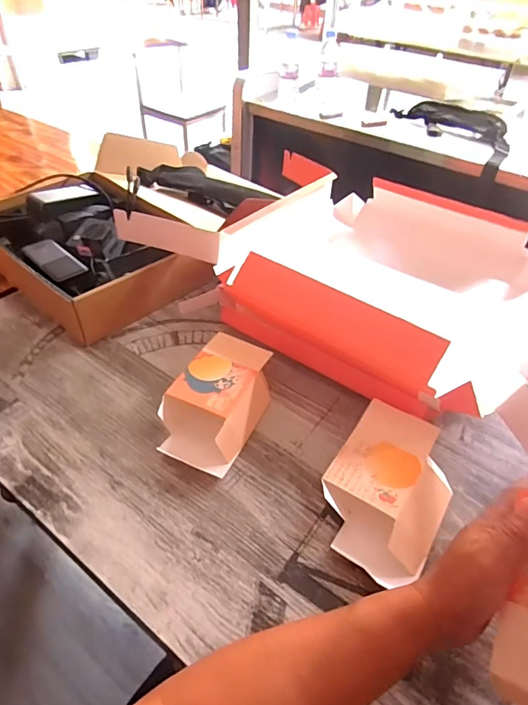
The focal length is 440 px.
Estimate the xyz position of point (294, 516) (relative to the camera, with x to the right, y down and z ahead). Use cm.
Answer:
(3.3, 17.7, 47.1)

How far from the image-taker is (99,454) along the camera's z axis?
1.687ft

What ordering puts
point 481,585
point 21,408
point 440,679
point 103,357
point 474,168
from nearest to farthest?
point 481,585 → point 440,679 → point 21,408 → point 103,357 → point 474,168

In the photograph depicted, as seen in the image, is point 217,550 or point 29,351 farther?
point 29,351

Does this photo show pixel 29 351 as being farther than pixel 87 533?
Yes

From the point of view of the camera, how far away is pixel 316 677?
311 millimetres

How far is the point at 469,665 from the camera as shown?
0.384 meters

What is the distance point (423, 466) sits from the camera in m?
0.486

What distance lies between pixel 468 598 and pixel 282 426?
28.4 cm

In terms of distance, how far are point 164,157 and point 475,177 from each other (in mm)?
752

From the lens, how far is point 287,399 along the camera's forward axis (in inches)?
23.42

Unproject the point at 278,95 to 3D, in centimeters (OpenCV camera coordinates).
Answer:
(4.2, -75.8, 128.9)

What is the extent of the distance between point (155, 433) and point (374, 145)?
43.39 inches

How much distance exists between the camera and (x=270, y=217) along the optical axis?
2.365 feet

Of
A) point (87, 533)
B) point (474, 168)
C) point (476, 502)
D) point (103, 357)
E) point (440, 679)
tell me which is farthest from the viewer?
point (474, 168)

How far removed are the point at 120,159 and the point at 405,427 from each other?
787 mm

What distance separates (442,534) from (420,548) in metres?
0.037

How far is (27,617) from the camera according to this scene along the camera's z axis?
1.035 m

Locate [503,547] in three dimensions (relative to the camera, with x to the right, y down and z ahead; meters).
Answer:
(0.172, 0.139, 0.313)

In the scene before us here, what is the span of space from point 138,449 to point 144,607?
174mm

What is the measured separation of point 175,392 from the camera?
20.73 inches

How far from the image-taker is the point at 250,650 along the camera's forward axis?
1.052 ft

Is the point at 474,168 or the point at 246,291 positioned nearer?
the point at 246,291
